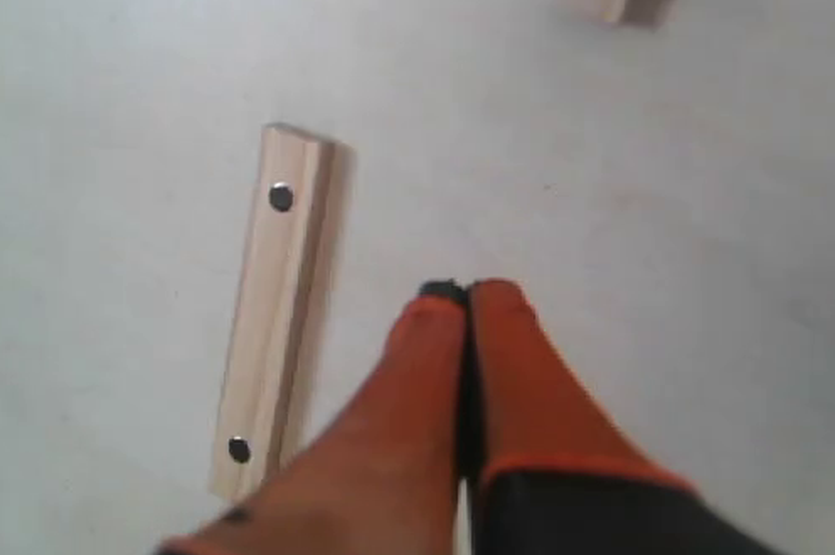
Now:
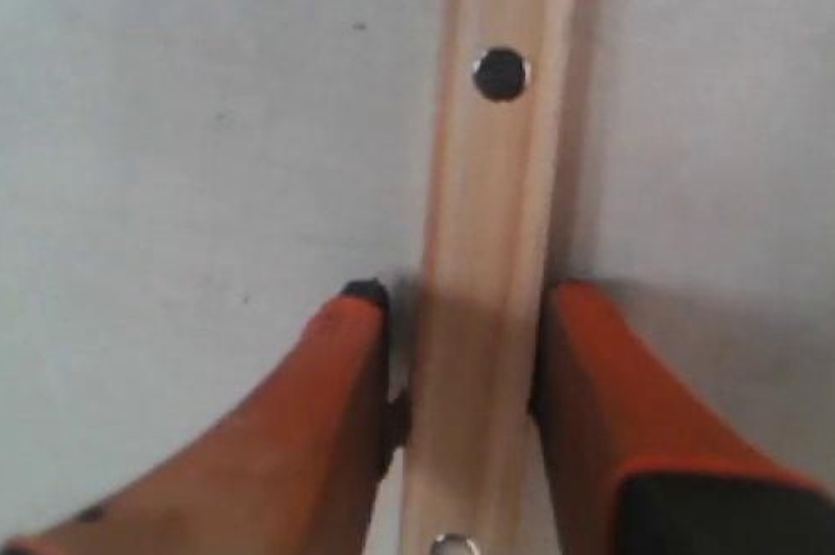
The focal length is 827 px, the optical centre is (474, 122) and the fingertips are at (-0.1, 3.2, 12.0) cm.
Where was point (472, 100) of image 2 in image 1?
[267, 209]
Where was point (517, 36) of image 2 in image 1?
[286, 179]
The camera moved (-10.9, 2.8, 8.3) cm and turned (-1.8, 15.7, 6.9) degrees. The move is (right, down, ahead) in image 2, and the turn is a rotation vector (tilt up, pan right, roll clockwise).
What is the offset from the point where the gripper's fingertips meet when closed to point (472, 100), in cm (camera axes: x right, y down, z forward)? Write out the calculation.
Same point in image 1: (267, 209)
Lens distortion: small
Corrected for the turn = (267, 209) rotated by (1.8, -15.7, -6.9) degrees = (16, 233)
Parallax in x = 16 - 472 = -456 px
Pixels from centre = 16 - 474 = -458 px
Depth = (focal length × move right - pixels from centre × move ahead) / parallax = (827 × (-10.9) - (-458) × 8.3) / (-456) = (-9014.3 - (-3801.4)) / (-456) = -5212.9 / (-456) = 11.4 cm
Right of the camera = (x - centre x) × depth / focal length = (472 - 474) × 11.4 / 827 = 0.0 cm
Down from the camera = (y - centre y) × depth / focal length = (100 - 122) × 11.4 / 827 = -0.3 cm
From the fingertips = (right, down, depth) - fingertips = (0.0, -0.3, 11.4) - (-0.1, 3.2, 12.0) = (0.1, -3.5, -0.6) cm
Would closing now pinch that exact spot? no
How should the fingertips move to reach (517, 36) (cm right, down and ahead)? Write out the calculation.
Same point in image 1: (286, 179)
Lens distortion: small
Corrected for the turn = (286, 179) rotated by (1.8, -15.7, -6.9) degrees = (34, 197)
Parallax in x = 34 - 517 = -483 px
Pixels from centre = 34 - 474 = -440 px
Depth = (focal length × move right - pixels from centre × move ahead) / parallax = (827 × (-10.9) - (-440) × 8.3) / (-483) = (-9014.3 - (-3652)) / (-483) = -5362.3 / (-483) = 11.1 cm
Right of the camera = (x - centre x) × depth / focal length = (517 - 474) × 11.1 / 827 = 0.6 cm
Down from the camera = (y - centre y) × depth / focal length = (36 - 122) × 11.1 / 827 = -1.2 cm
From the fingertips = (right, down, depth) - fingertips = (0.6, -1.2, 11.1) - (-0.1, 3.2, 12.0) = (0.7, -4.4, -0.9) cm
Would closing now pinch that exact spot? no
